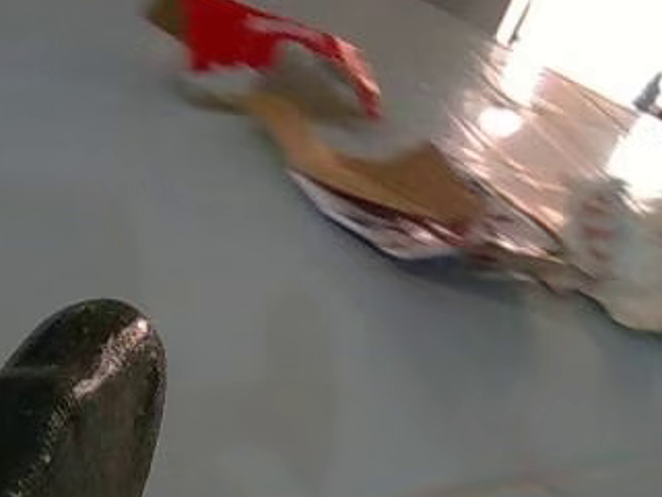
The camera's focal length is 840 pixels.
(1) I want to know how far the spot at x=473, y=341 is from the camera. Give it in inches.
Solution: Estimated at 12.5 inches.
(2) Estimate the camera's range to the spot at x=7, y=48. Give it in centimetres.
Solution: Depth: 38.1 centimetres.
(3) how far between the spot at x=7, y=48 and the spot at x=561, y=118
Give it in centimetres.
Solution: Straight line: 44.3 centimetres.
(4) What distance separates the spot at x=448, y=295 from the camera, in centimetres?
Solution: Depth: 34.0 centimetres.
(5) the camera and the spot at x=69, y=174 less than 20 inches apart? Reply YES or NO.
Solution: YES
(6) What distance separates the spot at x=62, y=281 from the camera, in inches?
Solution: That's 10.1 inches.
